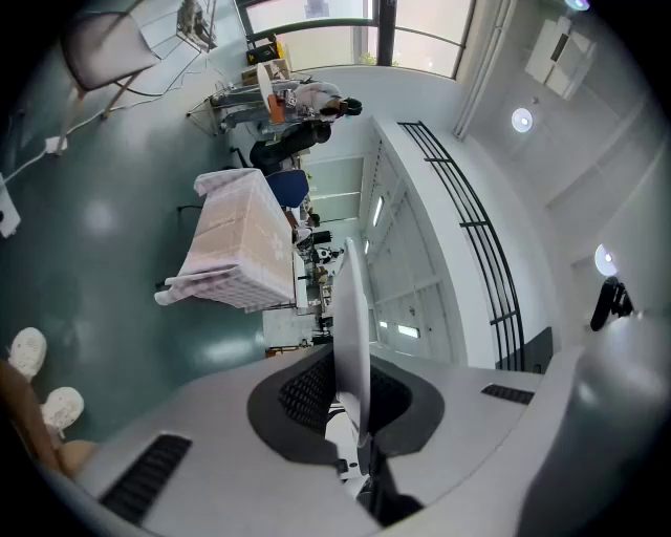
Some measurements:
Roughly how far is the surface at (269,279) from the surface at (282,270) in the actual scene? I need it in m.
0.21 m
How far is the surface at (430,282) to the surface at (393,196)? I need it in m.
1.87 m
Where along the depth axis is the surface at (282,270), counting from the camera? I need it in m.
0.97 m
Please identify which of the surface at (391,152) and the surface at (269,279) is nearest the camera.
the surface at (269,279)
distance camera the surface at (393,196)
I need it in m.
2.99 m
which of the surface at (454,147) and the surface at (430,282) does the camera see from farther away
the surface at (454,147)
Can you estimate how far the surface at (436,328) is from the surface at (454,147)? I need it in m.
4.06 m
